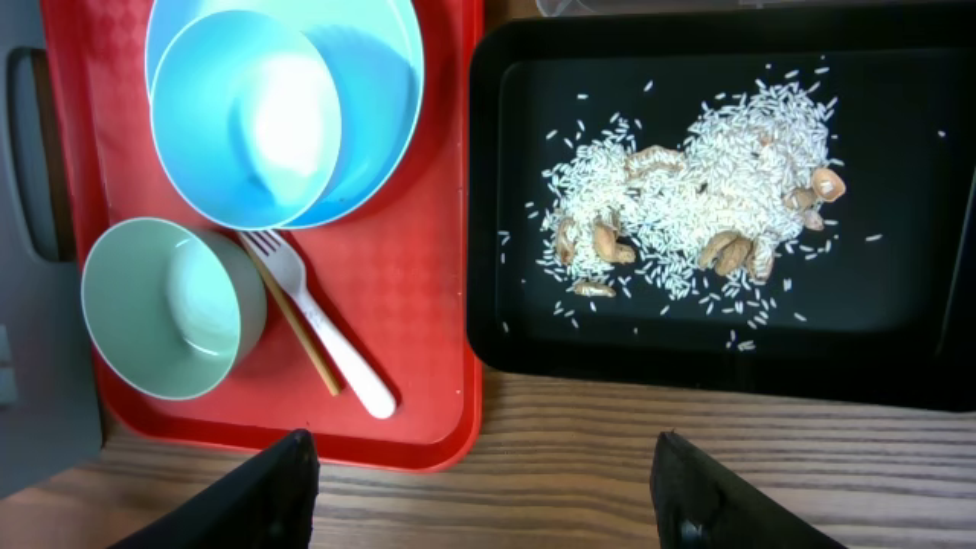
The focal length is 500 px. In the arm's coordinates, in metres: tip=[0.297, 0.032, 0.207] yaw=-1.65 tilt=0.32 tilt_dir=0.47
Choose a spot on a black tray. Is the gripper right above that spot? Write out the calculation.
Black tray: at (879, 348)
Where the gripper would land: (544, 275)
Offset right in the picture ≈ 0.188 m
Offset up in the picture ≈ -0.034 m
Picture right, in the arm's axes = (cos(yaw), sin(yaw)) = (cos(-1.65), sin(-1.65)) = (-0.079, -0.997)
Picture up, in the arm's axes = (-sin(yaw), cos(yaw)) = (0.997, -0.079)
Move = offset right × picture right + offset up × picture up = 0.188 × (-0.079, -0.997) + (-0.034) × (0.997, -0.079) = (-0.049, -0.185) m
Goal = tip + move = (0.297, 0.032) + (-0.049, -0.185) = (0.248, -0.153) m
Distance to move = √((-0.049)² + (-0.185)²) = 0.191 m
Lined up (within 0.02 m)? 0.191 ≥ 0.02, so no
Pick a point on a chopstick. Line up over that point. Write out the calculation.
Chopstick: at (279, 296)
Where the gripper would land: (544, 275)
Offset right in the picture ≈ -0.179 m
Offset up in the picture ≈ -0.020 m
Picture right, in the arm's axes = (cos(yaw), sin(yaw)) = (cos(-1.65), sin(-1.65)) = (-0.079, -0.997)
Picture up, in the arm's axes = (-sin(yaw), cos(yaw)) = (0.997, -0.079)
Move = offset right × picture right + offset up × picture up = -0.179 × (-0.079, -0.997) + (-0.020) × (0.997, -0.079) = (-0.006, 0.180) m
Goal = tip + move = (0.297, 0.032) + (-0.006, 0.180) = (0.291, 0.212) m
Distance to move = √((-0.006)² + 0.180²) = 0.180 m
Lined up to begin with (within 0.02 m)? 0.180 ≥ 0.02, so no
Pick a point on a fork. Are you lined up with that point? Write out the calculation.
Fork: at (276, 252)
Where the gripper would land: (544, 275)
Offset right in the picture ≈ -0.178 m
Offset up in the picture ≈ 0.011 m
Picture right, in the arm's axes = (cos(yaw), sin(yaw)) = (cos(-1.65), sin(-1.65)) = (-0.079, -0.997)
Picture up, in the arm's axes = (-sin(yaw), cos(yaw)) = (0.997, -0.079)
Move = offset right × picture right + offset up × picture up = -0.178 × (-0.079, -0.997) + 0.011 × (0.997, -0.079) = (0.025, 0.177) m
Goal = tip + move = (0.297, 0.032) + (0.025, 0.177) = (0.322, 0.209) m
Distance to move = √(0.025² + 0.177²) = 0.179 m
Lined up (within 0.02 m)? 0.179 ≥ 0.02, so no
